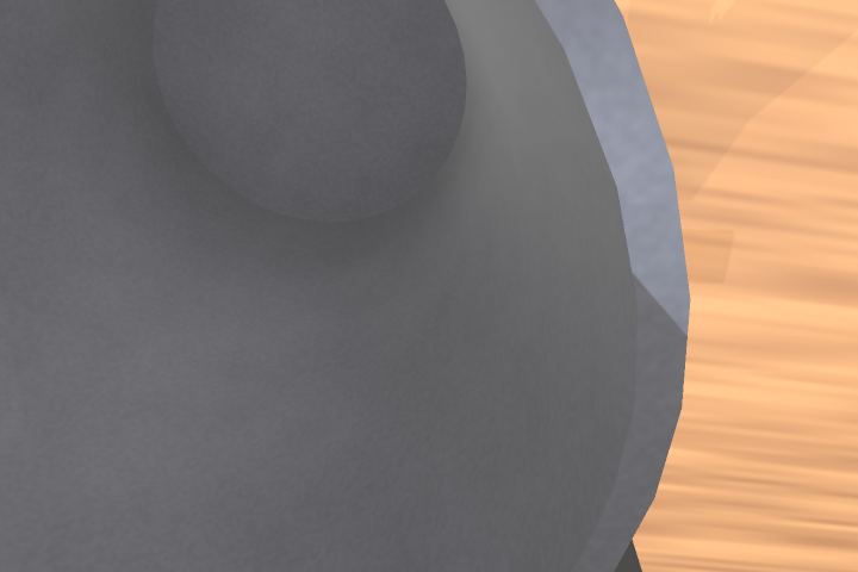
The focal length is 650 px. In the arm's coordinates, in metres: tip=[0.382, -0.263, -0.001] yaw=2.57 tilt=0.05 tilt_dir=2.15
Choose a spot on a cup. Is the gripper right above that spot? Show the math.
Cup: pixel (331, 286)
Going straight down, the gripper lands at: (541, 352)
Offset right in the picture ≈ -0.042 m
Offset up in the picture ≈ 0.032 m
Picture right, in the arm's axes = (cos(yaw), sin(yaw)) = (cos(2.57), sin(2.57)) = (-0.841, 0.541)
Picture up, in the arm's axes = (-sin(yaw), cos(yaw)) = (-0.541, -0.841)
Move = offset right × picture right + offset up × picture up = -0.042 × (-0.841, 0.541) + 0.032 × (-0.541, -0.841) = (0.018, -0.050) m
Goal = tip + move = (0.382, -0.263) + (0.018, -0.050) = (0.400, -0.313) m
Distance to move = √(0.018² + (-0.050)²) = 0.053 m
Lined up (within 0.02 m)? 0.053 ≥ 0.02, so no
